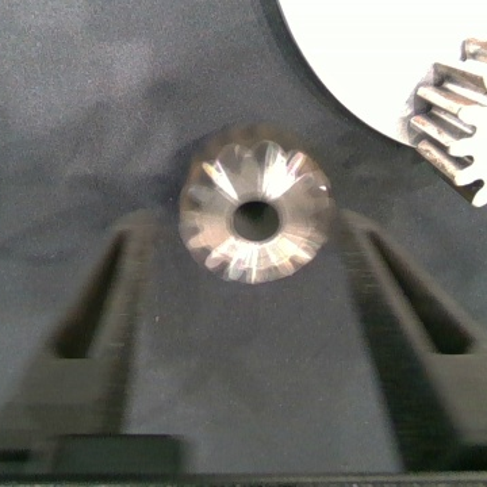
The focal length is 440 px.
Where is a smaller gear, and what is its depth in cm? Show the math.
Pixel: (256, 221)
Opposite edges: (180, 212), (329, 212)
Size in pixels = 329 - 180 = 149 px
Real size: about 3.9 cm
Distance from the camera = focal length * real size / size in pixels = 440 * 3.9 / 149 = 11.5 cm
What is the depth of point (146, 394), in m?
0.20
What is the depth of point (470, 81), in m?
0.10
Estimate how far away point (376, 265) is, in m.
0.10
